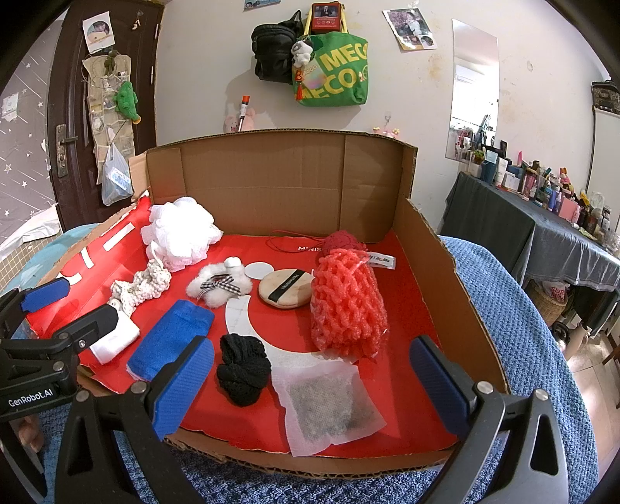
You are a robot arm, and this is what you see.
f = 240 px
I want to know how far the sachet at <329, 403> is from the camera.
12.5cm.
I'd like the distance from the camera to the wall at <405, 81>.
80.8cm.
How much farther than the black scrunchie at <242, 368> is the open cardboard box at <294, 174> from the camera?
13.9cm.
